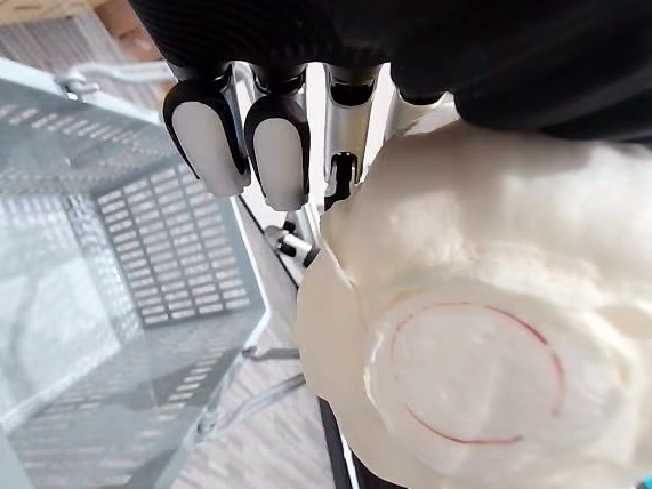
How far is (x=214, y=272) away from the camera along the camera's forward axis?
48.0 cm

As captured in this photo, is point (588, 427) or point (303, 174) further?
point (303, 174)

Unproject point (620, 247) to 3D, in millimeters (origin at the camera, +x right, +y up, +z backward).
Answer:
(56, -1, -66)

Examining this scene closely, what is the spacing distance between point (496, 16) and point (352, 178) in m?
0.088

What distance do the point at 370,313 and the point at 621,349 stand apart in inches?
1.97

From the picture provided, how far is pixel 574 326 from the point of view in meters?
0.067

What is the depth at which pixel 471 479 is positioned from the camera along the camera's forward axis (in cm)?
8.2

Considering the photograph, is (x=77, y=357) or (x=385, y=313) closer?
(x=385, y=313)

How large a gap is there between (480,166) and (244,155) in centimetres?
7.1

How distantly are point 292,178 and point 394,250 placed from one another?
0.157 feet

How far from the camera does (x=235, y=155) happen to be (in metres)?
0.106

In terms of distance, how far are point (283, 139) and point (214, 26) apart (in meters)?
0.034

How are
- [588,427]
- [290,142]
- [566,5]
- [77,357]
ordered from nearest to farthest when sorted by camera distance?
[566,5] < [588,427] < [290,142] < [77,357]

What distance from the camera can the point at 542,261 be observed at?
70 mm

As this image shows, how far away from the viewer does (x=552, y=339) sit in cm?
6.9

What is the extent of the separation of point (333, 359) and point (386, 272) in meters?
0.029

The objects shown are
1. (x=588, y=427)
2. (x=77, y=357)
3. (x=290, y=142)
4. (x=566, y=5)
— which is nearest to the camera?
(x=566, y=5)

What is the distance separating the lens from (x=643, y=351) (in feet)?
0.224

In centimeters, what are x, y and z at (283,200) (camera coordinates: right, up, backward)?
(-1.5, 1.5, -12.0)

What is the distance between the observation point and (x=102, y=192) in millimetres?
464

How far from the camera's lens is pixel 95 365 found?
42.1 centimetres

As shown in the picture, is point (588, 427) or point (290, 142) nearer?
point (588, 427)

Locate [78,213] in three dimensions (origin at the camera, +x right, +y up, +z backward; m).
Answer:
(-0.318, 0.040, -0.447)
